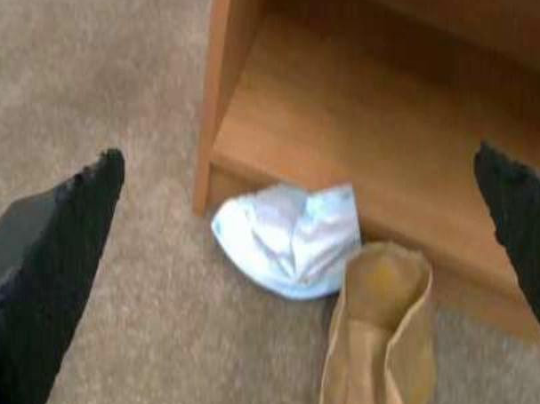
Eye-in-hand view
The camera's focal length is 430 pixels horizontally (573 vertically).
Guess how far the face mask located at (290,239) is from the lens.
Seen from the camera, the face mask located at (290,239) lies at a depth of 15.4 in.

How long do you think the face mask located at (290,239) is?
The overall length of the face mask located at (290,239) works out to 5.1 in.

